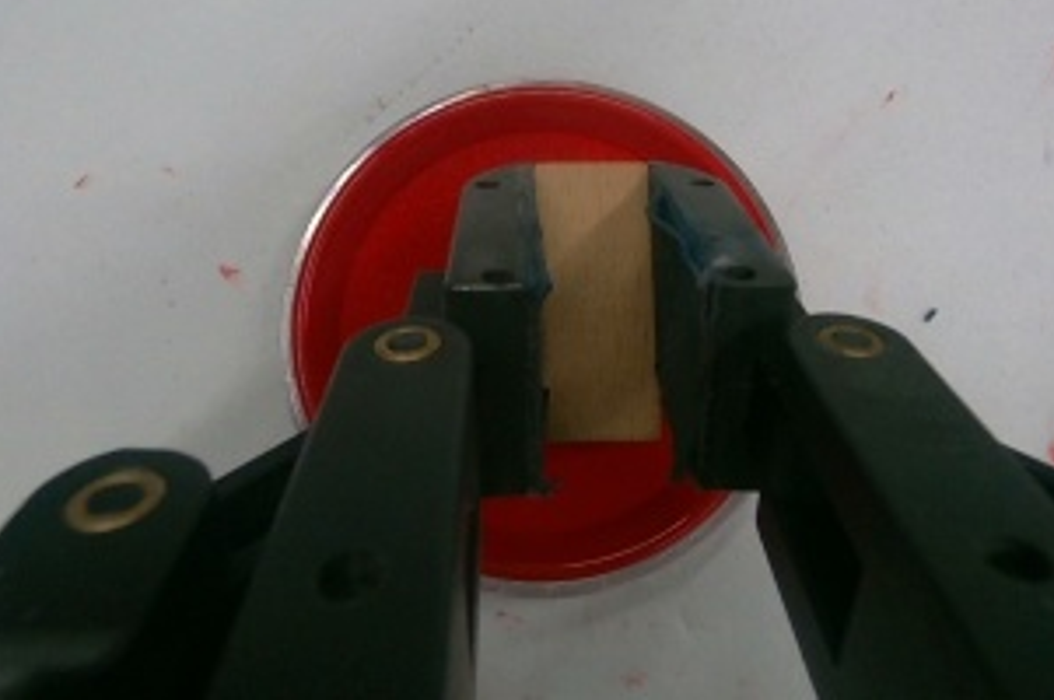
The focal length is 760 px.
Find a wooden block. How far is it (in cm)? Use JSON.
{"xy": [593, 194], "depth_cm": 10.2}
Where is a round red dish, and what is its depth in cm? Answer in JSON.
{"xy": [614, 516], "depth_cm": 11.2}
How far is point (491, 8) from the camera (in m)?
0.142
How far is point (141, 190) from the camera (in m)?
0.136
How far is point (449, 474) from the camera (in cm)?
6.1
